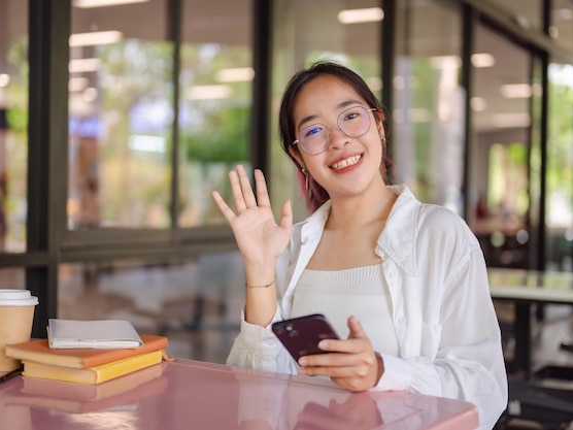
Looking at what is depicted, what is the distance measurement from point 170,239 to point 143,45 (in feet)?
7.30

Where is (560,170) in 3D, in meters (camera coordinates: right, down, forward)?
(3.09, -0.50, 9.70)

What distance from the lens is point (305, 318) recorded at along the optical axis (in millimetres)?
1462

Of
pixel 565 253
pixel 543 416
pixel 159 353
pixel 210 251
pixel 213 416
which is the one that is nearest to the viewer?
pixel 213 416

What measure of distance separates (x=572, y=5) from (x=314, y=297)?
8.69 metres

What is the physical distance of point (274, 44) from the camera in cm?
494

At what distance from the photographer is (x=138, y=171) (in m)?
6.71

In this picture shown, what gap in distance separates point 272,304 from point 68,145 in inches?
66.6

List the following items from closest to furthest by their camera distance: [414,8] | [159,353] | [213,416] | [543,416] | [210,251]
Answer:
[213,416] < [159,353] < [543,416] < [210,251] < [414,8]

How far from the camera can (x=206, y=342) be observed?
573cm

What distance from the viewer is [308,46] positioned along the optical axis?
534 cm

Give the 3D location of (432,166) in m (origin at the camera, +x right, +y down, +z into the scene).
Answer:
(1.16, -0.38, 6.81)

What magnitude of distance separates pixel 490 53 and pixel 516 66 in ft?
2.39

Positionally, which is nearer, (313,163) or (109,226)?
(313,163)

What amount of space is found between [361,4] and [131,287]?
105 inches

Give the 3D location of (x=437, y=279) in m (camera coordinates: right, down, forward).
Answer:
(0.33, 0.14, 1.86)

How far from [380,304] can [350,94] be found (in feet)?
1.67

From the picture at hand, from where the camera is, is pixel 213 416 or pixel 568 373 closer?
pixel 213 416

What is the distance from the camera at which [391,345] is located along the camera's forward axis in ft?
6.28

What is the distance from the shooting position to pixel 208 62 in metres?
6.47

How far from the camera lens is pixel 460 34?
22.7 feet

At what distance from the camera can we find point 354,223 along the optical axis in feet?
6.98
